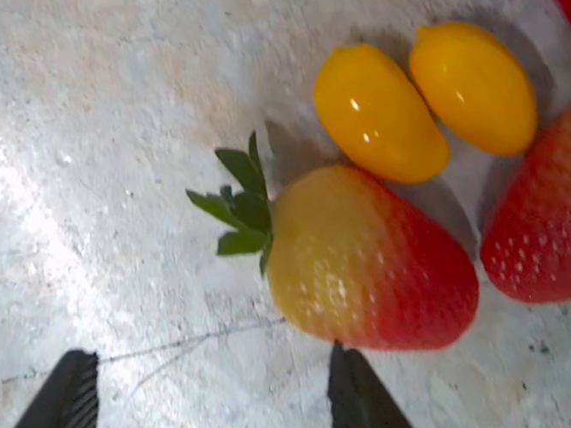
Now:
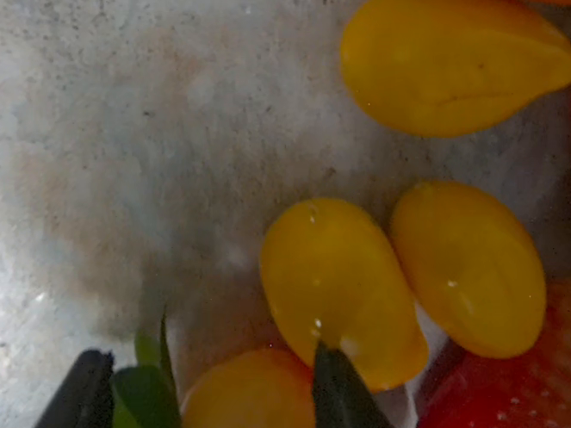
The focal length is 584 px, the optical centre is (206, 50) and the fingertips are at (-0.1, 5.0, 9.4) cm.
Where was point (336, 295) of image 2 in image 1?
[370, 113]
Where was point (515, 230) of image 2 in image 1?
[494, 48]
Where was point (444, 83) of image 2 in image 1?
out of view
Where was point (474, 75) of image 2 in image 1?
out of view
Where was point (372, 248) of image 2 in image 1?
[384, 70]
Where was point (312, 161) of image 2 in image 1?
[344, 34]
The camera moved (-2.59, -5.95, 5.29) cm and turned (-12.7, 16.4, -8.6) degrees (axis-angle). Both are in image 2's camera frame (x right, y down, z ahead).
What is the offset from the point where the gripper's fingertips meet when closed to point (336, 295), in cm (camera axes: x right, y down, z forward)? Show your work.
In image 1: (370, 113)
Lens distortion: small
With the camera's turn undone = (370, 113) rotated by (12.7, -16.4, 8.6) degrees = (197, -7)
Parallax in y = -7 − 295 = -302 px
Pixels from centre = -7 − 50 = -57 px
Depth = (focal length × move down − pixels from centre × move ahead) / parallax = (584 × (-5.95) − (-57) × 5.29) / (-302) = (-3474.8 − (-301.53)) / (-302) = -3173.27 / (-302) = 10.5 cm
Right of the camera ≈ 2.3 cm
Down from the camera ≈ 4.1 cm
Offset = (right, down, depth) − fingertips = (2.3, 4.1, 10.5) − (-0.1, 5.0, 9.4) = (2.4, -0.9, 1.1) cm
Is that point where the fingertips would close? maybe
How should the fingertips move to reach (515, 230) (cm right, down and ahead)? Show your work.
In image 1: (494, 48)
Lens distortion: small
With the camera's turn undone = (494, 48) rotated by (12.7, -16.4, 8.6) degrees = (317, -49)
Parallax in y = -49 − 230 = -279 px
Pixels from centre = -49 − 50 = -99 px
Depth = (focal length × move down − pixels from centre × move ahead) / parallax = (584 × (-5.95) − (-99) × 5.29) / (-279) = (-3474.8 − (-523.71)) / (-279) = -2951.09 / (-279) = 10.6 cm
Right of the camera ≈ 5.6 cm
Down from the camera ≈ 3.1 cm
Offset = (right, down, depth) − fingertips = (5.6, 3.1, 10.6) − (-0.1, 5.0, 9.4) = (5.7, -1.9, 1.2) cm
Is that point where the fingertips would close? no
